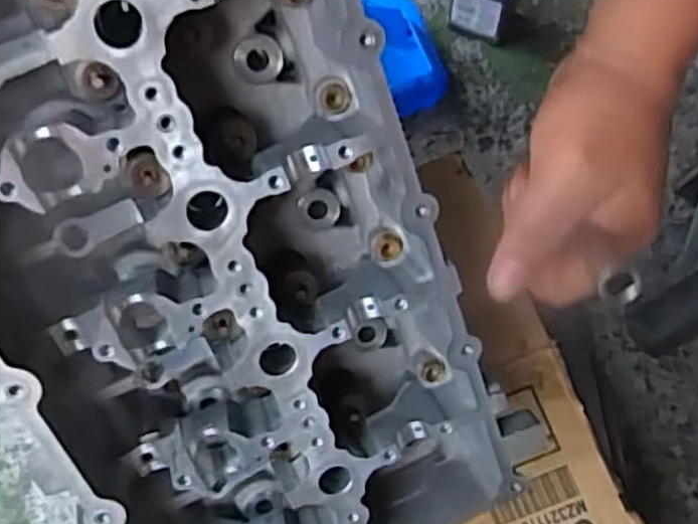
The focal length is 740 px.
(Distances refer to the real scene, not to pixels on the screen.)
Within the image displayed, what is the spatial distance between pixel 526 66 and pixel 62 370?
94.6 cm

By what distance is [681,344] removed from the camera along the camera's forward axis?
1044 mm

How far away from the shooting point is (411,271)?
0.44 metres

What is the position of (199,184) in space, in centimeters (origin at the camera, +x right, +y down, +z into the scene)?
(-7.4, -3.8, 36.6)

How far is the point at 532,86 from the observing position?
1.16 m

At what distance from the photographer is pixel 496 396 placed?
0.47m

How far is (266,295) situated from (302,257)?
7.2 cm

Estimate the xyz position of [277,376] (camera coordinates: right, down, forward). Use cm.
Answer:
(-4.1, 6.5, 42.2)

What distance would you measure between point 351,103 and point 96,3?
144 millimetres

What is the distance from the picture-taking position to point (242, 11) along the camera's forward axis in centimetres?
40.3

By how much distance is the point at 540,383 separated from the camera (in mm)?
629

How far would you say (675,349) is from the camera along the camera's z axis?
3.370 feet

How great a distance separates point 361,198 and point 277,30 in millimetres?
109

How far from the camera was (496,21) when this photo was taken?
1127 mm

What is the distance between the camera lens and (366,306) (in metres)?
0.43

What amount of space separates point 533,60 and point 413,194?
85.8cm

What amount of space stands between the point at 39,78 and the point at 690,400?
36.53 inches

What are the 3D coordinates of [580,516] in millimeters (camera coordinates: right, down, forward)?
(185, 203, 591)
